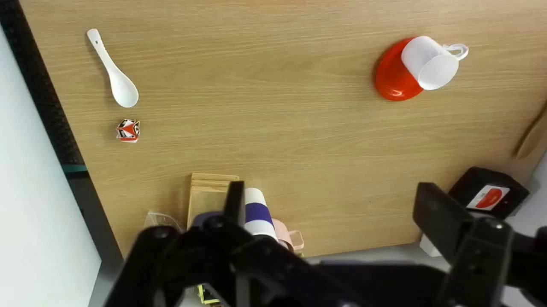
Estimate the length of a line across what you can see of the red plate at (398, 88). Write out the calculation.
Actual size ≈ 12.3 cm
Edge pixels: (391, 46), (401, 100)
Apparent size = sqrt((401 - 391)^2 + (100 - 46)^2) = 55 px
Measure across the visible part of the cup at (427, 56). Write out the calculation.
Actual size ≈ 10.7 cm
Edge pixels: (407, 44), (455, 74)
Apparent size = sqrt((455 - 407)^2 + (74 - 44)^2) = 57 px
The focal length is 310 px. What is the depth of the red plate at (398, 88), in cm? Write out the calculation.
Depth = focal length * actual size / apparent size = 310 * 12.3 / 55 = 69.3 cm
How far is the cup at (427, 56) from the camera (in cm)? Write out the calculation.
Depth = focal length * actual size / apparent size = 310 * 10.7 / 57 = 58.2 cm
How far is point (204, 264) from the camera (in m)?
0.115
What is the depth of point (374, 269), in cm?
9.4
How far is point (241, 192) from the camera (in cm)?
14.4
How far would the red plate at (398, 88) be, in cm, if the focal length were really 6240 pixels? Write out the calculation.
Depth = focal length * actual size / apparent size = 6240 * 12.3 / 55 = 1395.5 cm
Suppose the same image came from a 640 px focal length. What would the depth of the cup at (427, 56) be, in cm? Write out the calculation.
Depth = focal length * actual size / apparent size = 640 * 10.7 / 57 = 120.1 cm
